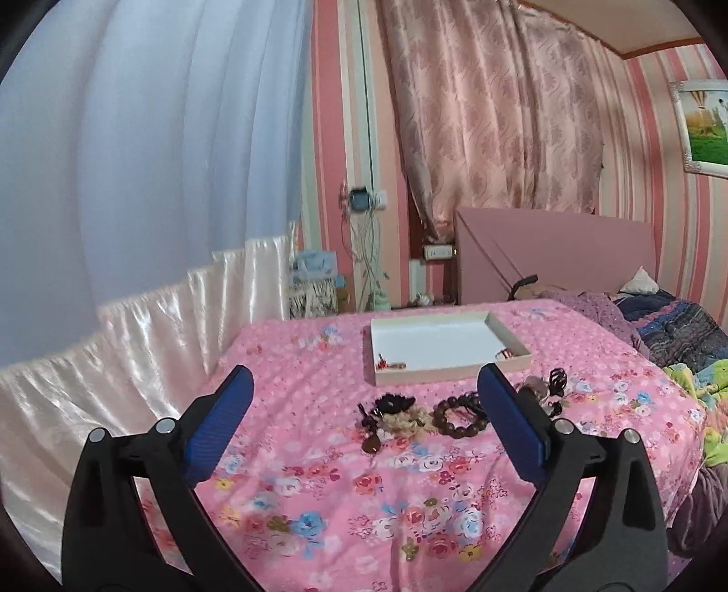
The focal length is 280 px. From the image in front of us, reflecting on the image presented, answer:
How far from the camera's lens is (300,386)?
0.498m

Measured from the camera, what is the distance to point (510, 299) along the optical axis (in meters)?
1.336

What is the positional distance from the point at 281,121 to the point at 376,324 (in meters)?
0.688

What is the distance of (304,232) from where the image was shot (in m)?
1.382

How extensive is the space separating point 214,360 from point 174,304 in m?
0.228

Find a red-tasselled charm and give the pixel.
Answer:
(386, 365)

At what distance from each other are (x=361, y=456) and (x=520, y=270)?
1.351 metres

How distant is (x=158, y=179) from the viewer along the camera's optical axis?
304 mm

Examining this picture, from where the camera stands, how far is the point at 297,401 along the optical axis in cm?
45.3

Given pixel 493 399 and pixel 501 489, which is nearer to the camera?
pixel 493 399

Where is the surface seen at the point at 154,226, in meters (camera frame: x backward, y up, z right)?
(-0.314, 0.092, -0.303)

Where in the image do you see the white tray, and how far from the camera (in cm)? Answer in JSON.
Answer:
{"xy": [437, 376], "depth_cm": 49.7}

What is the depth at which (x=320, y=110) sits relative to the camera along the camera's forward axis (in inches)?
46.75

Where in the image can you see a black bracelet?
[394, 403]

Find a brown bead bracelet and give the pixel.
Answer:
(457, 417)

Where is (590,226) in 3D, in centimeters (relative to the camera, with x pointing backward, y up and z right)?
(-134.2, 41.4, 145.7)

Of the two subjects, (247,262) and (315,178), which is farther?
(315,178)

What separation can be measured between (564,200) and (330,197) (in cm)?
141.0

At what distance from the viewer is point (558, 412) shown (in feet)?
1.166

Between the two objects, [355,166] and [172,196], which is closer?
[172,196]

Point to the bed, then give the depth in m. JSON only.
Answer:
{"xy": [319, 501], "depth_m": 0.270}

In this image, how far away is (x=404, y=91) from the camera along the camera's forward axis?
1101 millimetres
